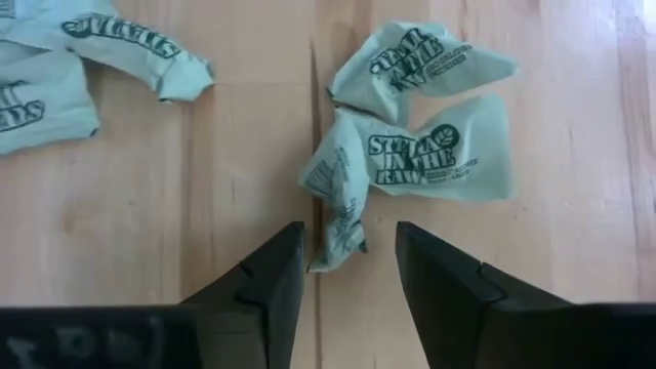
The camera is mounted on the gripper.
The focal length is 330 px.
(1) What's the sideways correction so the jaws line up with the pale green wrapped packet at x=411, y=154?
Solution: 17 millimetres right.
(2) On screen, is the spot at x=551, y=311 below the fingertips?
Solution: Yes.
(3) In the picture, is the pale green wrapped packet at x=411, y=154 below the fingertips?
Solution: No.
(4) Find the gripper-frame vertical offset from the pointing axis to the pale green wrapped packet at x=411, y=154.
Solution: 26 millimetres up.
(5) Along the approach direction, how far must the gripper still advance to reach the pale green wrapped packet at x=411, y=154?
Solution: 8 millimetres.
